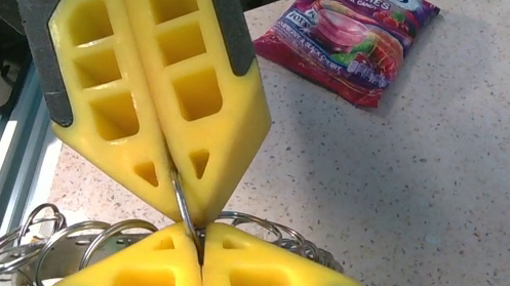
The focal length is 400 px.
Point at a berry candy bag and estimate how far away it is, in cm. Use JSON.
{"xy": [345, 36], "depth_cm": 37.0}
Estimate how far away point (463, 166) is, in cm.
31.1
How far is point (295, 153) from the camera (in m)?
0.326
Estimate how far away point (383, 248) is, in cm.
27.5
